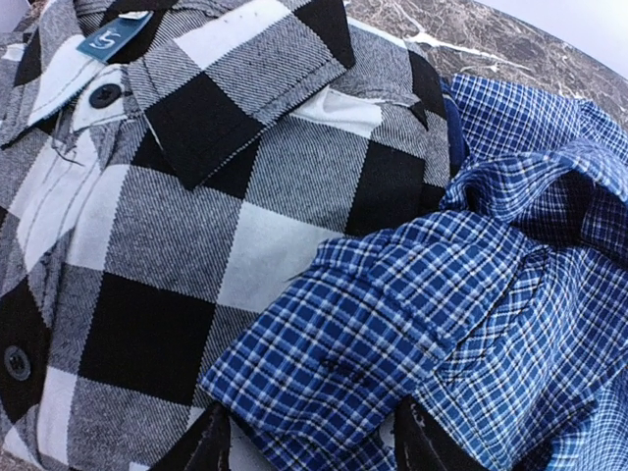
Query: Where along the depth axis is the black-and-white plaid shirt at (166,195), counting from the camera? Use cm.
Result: 9.7 centimetres
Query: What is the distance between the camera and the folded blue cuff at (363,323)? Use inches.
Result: 3.6 inches
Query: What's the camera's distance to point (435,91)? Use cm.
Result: 14.5 centimetres
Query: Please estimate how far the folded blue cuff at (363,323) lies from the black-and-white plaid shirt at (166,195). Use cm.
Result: 7.0 centimetres
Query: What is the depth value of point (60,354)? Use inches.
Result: 3.3 inches
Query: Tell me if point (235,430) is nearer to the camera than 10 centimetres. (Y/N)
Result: Y
